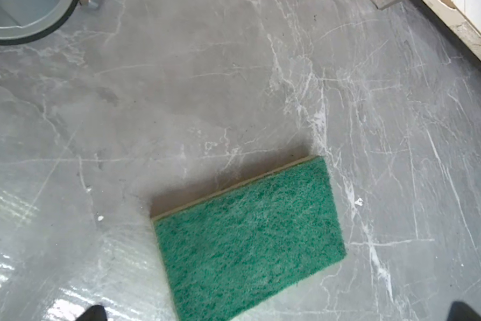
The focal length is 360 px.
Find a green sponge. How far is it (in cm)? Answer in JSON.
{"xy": [250, 242], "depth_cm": 21.6}
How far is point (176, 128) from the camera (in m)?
0.217
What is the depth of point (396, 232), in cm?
29.2
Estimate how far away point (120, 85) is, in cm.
20.4
